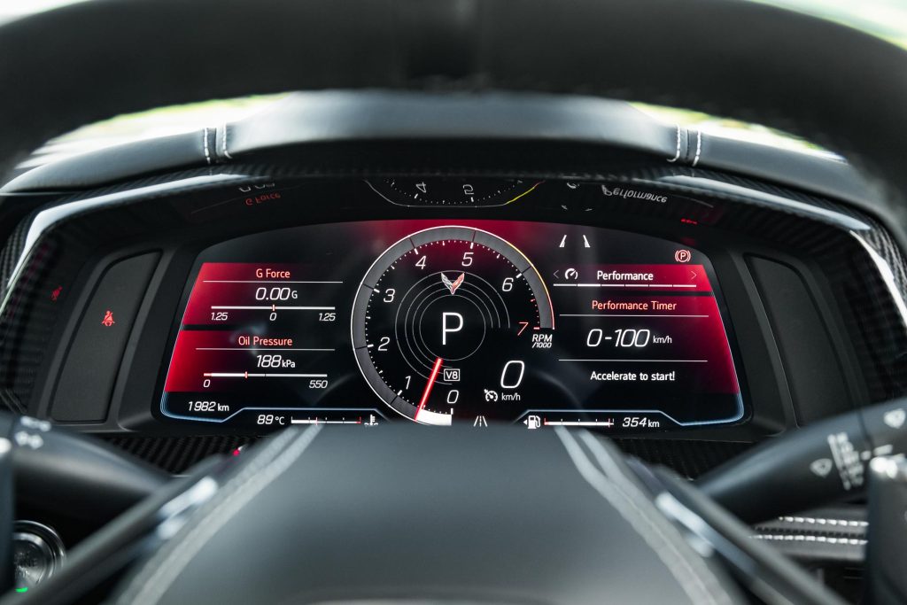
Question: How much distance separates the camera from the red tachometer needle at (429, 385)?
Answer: Around 70.2 centimeters.

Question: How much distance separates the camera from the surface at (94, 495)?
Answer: Around 40.8 centimeters.

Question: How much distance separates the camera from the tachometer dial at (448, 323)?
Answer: Around 70.3 centimeters.

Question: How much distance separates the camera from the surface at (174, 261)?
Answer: Around 68.6 centimeters.

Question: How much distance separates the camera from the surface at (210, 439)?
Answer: Around 66.4 centimeters.

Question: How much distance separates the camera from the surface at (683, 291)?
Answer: Around 69.4 centimeters.

